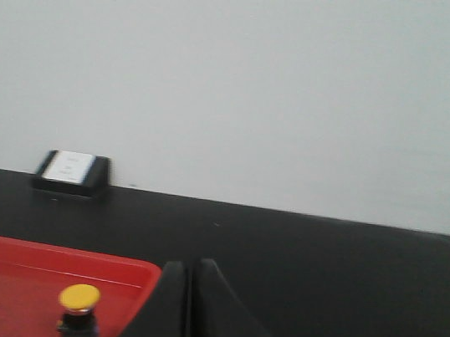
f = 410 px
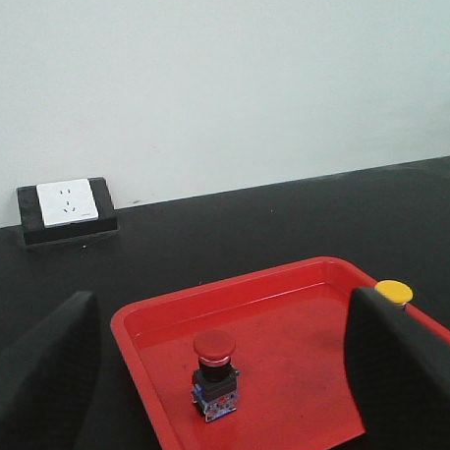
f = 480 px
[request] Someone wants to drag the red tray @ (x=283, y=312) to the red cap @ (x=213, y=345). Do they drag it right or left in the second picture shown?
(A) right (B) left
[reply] (B)
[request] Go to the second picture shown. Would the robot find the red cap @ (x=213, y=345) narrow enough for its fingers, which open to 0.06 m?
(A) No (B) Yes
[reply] (B)
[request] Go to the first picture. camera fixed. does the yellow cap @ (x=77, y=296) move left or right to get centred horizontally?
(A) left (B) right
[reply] (B)
